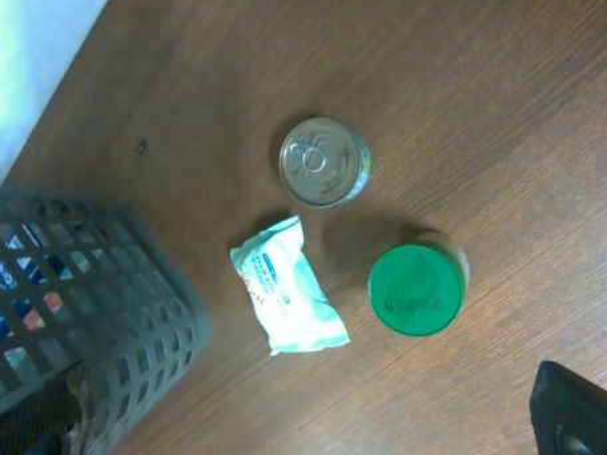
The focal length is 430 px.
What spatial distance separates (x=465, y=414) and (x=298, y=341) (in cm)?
15.9

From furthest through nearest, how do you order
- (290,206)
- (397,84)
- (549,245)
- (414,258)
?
(290,206)
(397,84)
(549,245)
(414,258)

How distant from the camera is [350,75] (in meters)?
0.382

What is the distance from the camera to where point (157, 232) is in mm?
490

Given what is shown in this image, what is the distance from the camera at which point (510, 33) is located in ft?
1.073

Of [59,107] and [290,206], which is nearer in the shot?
[290,206]

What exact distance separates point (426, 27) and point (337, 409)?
357 mm

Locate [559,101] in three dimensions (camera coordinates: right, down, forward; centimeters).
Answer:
(19.4, -9.5, 31.8)

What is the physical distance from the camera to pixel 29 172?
0.567 metres

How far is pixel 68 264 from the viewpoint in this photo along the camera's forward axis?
1.223 feet

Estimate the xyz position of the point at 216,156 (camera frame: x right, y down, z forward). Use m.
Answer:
(-0.090, -0.074, 0.448)

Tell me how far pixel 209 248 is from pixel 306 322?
0.474 feet

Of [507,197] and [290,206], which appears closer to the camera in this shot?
[507,197]

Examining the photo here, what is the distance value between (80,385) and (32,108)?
55.8cm

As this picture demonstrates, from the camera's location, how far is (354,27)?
37.6 centimetres

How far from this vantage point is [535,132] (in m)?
0.327

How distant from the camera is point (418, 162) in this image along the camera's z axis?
366 millimetres

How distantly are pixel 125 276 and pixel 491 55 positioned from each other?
1.231ft

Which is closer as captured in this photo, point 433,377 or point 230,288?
point 433,377

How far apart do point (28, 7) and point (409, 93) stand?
0.389 metres

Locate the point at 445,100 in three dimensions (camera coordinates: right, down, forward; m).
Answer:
(0.117, -0.105, 0.352)

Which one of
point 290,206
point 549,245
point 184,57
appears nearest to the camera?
point 549,245

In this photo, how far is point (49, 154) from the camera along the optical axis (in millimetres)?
549
